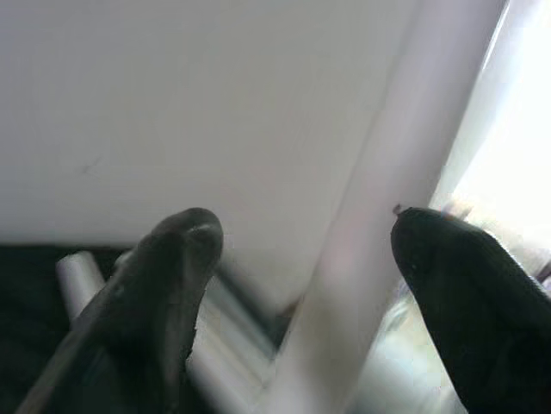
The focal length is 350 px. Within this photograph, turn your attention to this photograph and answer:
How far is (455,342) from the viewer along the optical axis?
7.2 cm

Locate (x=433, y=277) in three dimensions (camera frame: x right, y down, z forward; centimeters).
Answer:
(3.5, 1.6, 8.0)

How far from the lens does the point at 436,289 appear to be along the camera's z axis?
7.9cm

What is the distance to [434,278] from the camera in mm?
80

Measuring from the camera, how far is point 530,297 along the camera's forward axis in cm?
6.1

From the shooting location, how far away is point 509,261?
0.219ft

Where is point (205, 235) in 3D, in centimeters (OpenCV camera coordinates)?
(-1.9, 0.7, 8.9)

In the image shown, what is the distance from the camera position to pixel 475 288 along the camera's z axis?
0.07 m

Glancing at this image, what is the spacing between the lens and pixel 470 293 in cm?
6.8

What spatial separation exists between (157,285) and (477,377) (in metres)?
0.06

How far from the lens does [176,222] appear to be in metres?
0.09

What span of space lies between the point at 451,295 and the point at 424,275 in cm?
1.1

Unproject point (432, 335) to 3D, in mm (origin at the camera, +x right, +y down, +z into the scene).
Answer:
(36, 30, 81)

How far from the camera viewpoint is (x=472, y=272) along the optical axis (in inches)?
2.72
